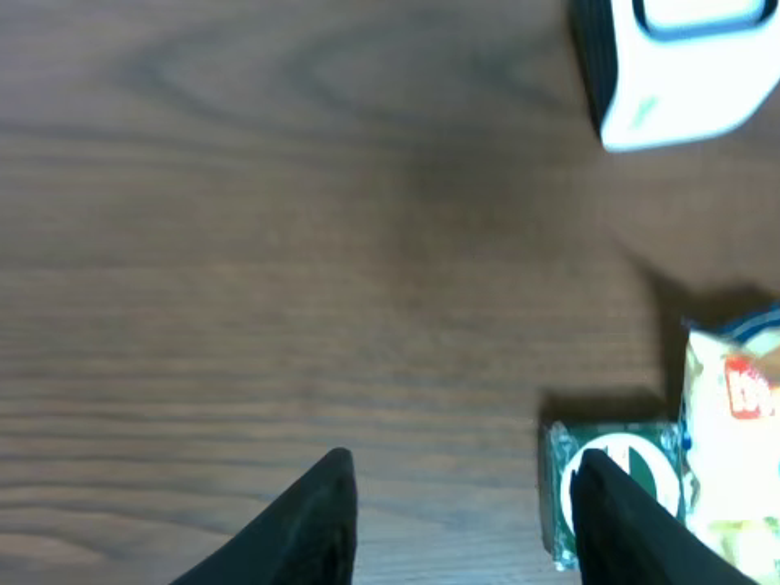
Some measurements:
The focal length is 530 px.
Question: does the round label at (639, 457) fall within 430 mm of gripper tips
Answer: Yes.

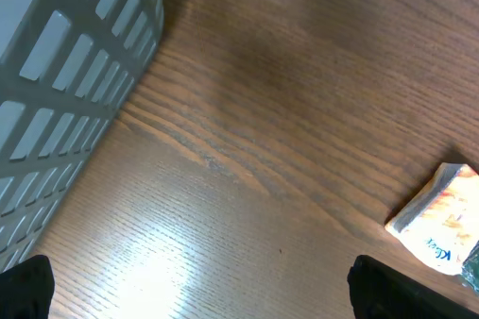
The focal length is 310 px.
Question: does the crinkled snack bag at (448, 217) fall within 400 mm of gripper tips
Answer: Yes.

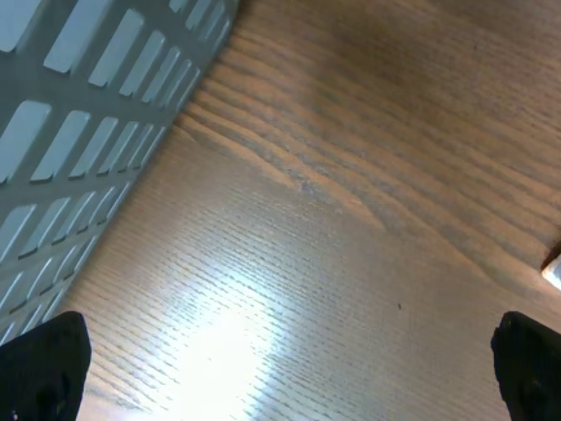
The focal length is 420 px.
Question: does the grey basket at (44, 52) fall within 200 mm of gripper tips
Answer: Yes.

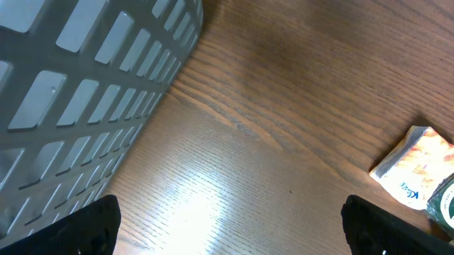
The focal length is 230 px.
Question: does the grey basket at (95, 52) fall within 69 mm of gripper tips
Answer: No.

